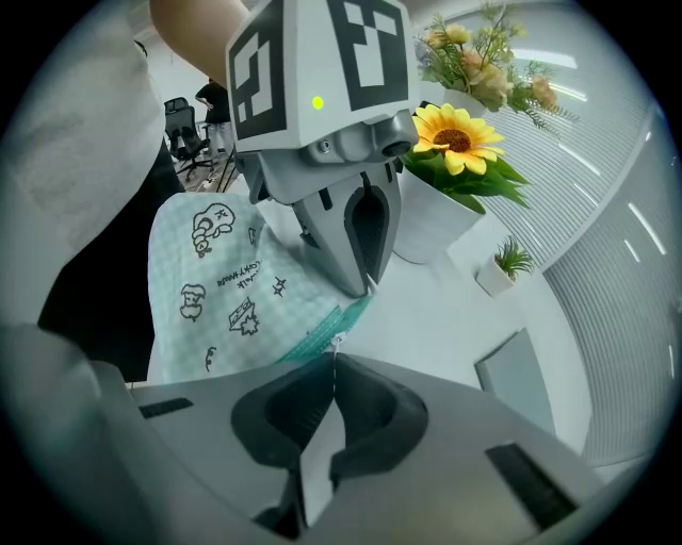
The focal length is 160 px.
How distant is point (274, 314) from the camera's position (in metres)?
0.102

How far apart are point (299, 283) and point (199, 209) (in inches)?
3.98

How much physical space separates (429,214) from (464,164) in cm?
5.5

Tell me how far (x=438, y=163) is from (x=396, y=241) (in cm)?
10.0

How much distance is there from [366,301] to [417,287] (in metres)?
0.079

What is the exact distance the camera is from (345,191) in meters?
0.093

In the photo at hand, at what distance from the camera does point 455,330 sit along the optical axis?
0.502 ft

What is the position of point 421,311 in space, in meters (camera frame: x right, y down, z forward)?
(0.088, 0.041, 0.160)

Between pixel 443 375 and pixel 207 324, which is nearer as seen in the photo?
pixel 207 324

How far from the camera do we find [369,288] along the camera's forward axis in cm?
14.4

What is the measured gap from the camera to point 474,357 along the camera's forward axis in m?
0.136

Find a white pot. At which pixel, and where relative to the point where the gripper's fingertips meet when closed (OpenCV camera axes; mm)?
(425, 228), offset (96, -100, 46)

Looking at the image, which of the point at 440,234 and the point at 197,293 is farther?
the point at 440,234

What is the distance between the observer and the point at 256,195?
0.086 m

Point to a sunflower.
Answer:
(453,135)

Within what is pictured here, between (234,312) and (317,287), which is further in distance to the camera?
(317,287)

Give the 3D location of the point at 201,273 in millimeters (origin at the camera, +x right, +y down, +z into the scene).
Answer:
(-92, 0, 88)

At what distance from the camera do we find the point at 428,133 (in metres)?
0.112

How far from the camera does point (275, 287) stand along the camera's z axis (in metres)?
0.111
